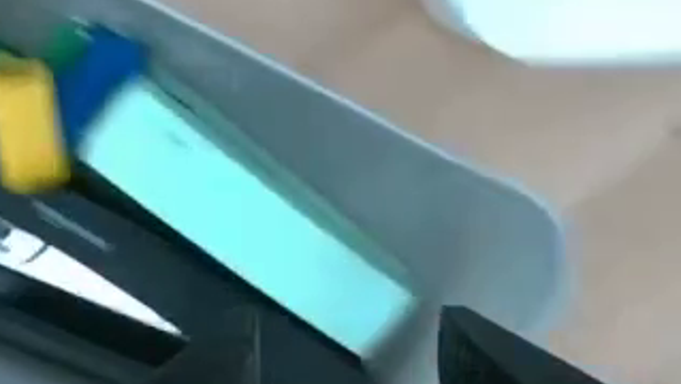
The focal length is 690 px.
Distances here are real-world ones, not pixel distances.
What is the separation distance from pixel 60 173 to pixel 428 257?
0.131 metres

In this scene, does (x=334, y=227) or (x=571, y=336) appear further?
(x=571, y=336)

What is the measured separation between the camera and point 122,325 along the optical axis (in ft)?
0.752

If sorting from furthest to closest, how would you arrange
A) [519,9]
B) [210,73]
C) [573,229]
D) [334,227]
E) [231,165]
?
[573,229], [210,73], [334,227], [231,165], [519,9]

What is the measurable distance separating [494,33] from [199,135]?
0.271 feet

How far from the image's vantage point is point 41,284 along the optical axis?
0.227 meters

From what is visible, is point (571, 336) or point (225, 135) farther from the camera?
point (571, 336)

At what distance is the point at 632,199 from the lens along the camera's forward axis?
266 mm

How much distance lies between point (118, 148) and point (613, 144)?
176 millimetres

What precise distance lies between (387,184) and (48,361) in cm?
13.2

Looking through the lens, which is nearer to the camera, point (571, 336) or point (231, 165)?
point (231, 165)

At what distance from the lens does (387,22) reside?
24.6 centimetres

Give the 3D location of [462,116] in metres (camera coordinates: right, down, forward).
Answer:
(0.043, -0.027, 0.255)

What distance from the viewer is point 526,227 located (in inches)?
8.06

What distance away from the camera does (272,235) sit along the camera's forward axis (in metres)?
0.205

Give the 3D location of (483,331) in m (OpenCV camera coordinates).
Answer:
(0.019, 0.019, 0.095)

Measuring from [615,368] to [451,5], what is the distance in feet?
0.579

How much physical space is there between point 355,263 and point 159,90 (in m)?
0.079

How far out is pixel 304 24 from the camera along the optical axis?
9.58 inches

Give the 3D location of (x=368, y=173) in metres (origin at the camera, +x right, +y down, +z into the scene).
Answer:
(0.009, -0.006, 0.253)

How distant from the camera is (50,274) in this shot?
0.228 meters

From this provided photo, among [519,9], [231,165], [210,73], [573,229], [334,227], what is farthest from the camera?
[573,229]

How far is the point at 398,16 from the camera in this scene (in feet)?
0.806
